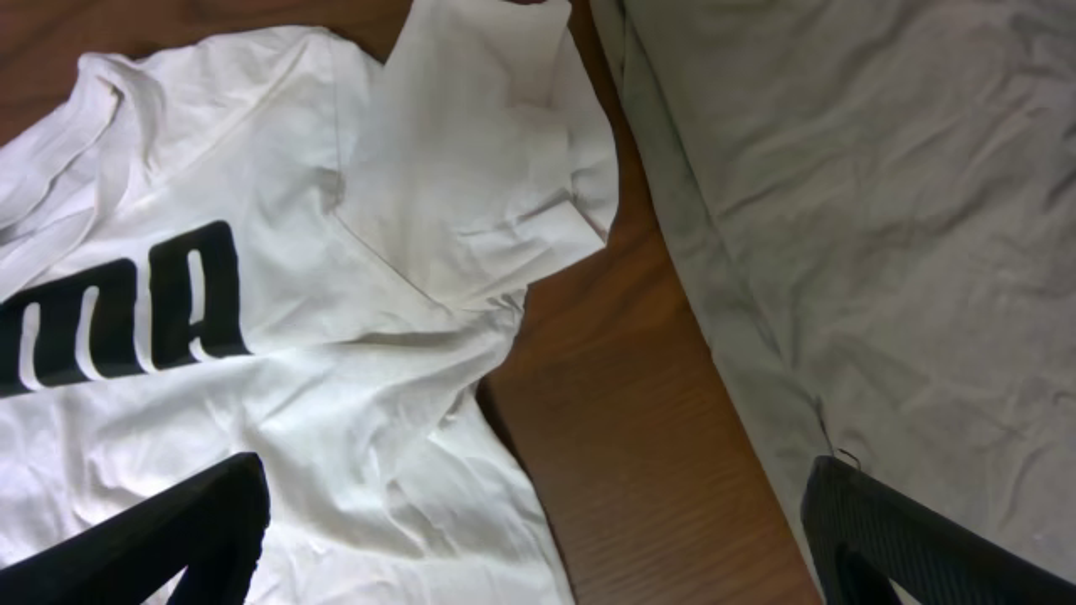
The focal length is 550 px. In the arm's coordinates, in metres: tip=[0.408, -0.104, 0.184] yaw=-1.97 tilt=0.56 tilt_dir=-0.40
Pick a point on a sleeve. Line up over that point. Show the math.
Sleeve: at (488, 152)
Where the gripper would land: (532, 415)
Error right in the image ~ -0.026 m
Error up in the image ~ 0.139 m
Image right, in the arm's axes = (cos(yaw), sin(yaw)) = (cos(-1.97), sin(-1.97)) = (-0.389, -0.921)
Image up, in the arm's axes = (-sin(yaw), cos(yaw)) = (0.921, -0.389)
Move = error right * image right + error up * image up = -0.026 * (-0.389, -0.921) + 0.139 * (0.921, -0.389) = (0.138, -0.030) m
New position = tip + move = (0.408, -0.104) + (0.138, -0.030) = (0.546, -0.134) m
Length of the move = sqrt(0.138**2 + (-0.030)**2) = 0.141 m
Lined up to begin with (within 0.02 m)? 0.141 >= 0.02, so no
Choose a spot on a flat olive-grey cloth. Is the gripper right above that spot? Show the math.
Flat olive-grey cloth: at (876, 202)
Where the gripper would land: (532, 415)
Error right in the image ~ 0.182 m
Error up in the image ~ 0.114 m
Image right, in the arm's axes = (cos(yaw), sin(yaw)) = (cos(-1.97), sin(-1.97)) = (-0.389, -0.921)
Image up, in the arm's axes = (-sin(yaw), cos(yaw)) = (0.921, -0.389)
Move = error right * image right + error up * image up = 0.182 * (-0.389, -0.921) + 0.114 * (0.921, -0.389) = (0.034, -0.212) m
New position = tip + move = (0.408, -0.104) + (0.034, -0.212) = (0.442, -0.316) m
Length of the move = sqrt(0.034**2 + (-0.212)**2) = 0.215 m
Lined up (within 0.02 m)? 0.215 >= 0.02, so no
